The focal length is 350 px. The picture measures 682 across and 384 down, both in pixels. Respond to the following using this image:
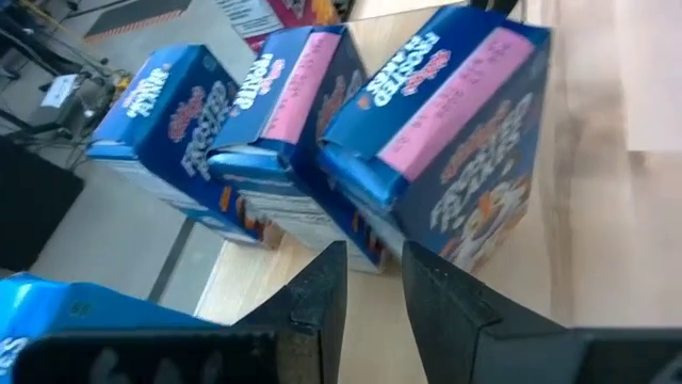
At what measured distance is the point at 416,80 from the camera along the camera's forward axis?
103mm

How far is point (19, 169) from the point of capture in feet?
5.856

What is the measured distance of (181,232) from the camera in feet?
5.176

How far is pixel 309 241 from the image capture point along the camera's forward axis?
18.3cm

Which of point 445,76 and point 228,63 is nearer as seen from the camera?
point 445,76

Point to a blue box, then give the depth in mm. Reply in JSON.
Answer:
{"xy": [468, 223], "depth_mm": 142}

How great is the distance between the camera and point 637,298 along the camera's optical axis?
19.4 cm

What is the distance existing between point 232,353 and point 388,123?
7.8 cm

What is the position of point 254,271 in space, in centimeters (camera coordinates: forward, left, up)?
(24.5, 6.4, -5.4)

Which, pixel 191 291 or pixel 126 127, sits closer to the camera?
pixel 126 127

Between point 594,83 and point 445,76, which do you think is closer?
point 445,76

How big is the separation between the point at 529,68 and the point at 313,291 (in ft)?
0.295

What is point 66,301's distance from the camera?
0.123m

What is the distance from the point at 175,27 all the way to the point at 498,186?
325.5cm

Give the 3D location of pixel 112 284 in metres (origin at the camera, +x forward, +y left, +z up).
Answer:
(1.583, 1.073, -0.412)

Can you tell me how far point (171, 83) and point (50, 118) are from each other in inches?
120.33

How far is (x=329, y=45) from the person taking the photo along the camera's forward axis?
0.136 meters

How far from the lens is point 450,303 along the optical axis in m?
0.069
